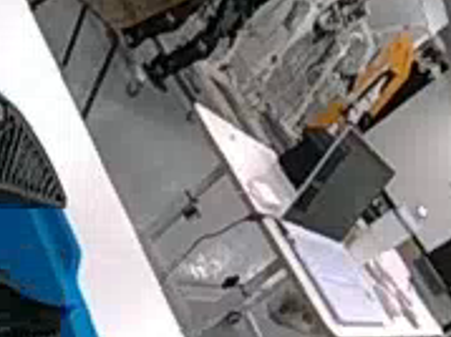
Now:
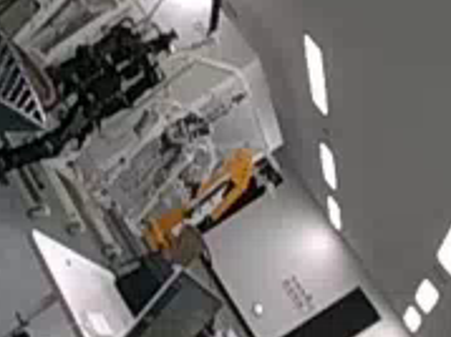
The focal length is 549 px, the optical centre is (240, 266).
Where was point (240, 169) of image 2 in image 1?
[401, 56]
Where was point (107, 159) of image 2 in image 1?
[258, 61]
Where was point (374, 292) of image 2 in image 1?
out of view
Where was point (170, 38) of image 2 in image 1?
out of view
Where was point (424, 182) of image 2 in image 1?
out of view
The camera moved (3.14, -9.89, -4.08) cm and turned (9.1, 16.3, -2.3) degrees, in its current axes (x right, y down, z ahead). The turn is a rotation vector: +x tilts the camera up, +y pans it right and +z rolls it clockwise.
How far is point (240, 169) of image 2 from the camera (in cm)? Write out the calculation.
Match in image 1: (401, 56)
Lens distortion: small
With the camera's turn undone = (401, 56) rotated by (-9.1, -16.3, 2.3) degrees = (243, 161)
Shift in y = 161 - 169 = -8 px, too small to triangulate
Estimated depth ≈ 638.6 cm
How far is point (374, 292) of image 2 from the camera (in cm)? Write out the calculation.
Match in image 1: out of view, so can't triangulate
Estimated depth ≈ 831.9 cm
